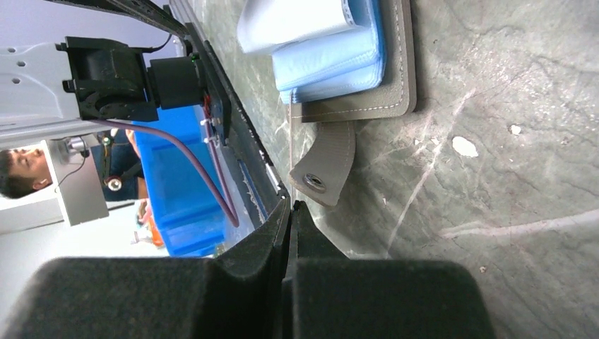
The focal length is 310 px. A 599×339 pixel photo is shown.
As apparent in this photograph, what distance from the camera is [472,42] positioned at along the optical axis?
80mm

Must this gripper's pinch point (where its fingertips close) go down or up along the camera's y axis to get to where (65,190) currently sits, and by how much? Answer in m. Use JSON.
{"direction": "down", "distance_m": 0.042}

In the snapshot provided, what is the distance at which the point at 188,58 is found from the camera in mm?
382

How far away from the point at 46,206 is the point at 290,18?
3.307 meters

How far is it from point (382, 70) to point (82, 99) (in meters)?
0.334

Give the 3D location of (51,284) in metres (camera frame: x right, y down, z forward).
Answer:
(-0.026, 0.012, 0.031)

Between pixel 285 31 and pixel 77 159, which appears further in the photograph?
pixel 77 159

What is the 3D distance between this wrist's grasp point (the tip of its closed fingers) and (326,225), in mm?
46

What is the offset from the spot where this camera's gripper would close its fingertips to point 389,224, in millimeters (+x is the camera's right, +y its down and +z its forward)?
(42, 5, -18)

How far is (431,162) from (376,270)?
0.079m

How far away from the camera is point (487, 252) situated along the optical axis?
0.297ft

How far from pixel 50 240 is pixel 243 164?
3061 millimetres

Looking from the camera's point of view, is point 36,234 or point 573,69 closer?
point 573,69

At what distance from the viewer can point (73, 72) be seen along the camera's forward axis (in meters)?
0.310

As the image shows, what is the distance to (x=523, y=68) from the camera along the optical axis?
70mm

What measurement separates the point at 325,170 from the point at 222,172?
1.201 ft

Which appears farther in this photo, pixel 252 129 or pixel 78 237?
pixel 78 237

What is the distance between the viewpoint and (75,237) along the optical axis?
8.476 ft

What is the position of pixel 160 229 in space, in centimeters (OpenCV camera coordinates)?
(-23.3, 9.9, 49.2)

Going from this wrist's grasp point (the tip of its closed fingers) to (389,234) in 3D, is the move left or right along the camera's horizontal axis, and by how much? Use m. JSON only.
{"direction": "right", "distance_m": 0.042}

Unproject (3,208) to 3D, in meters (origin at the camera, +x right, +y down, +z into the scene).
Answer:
(-2.451, 0.330, 2.465)

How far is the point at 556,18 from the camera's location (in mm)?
63

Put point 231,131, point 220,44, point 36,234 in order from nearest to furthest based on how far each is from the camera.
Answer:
point 220,44 < point 231,131 < point 36,234

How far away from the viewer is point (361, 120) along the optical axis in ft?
0.431

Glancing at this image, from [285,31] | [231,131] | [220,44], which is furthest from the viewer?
[231,131]

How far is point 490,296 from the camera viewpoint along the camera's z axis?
0.304ft
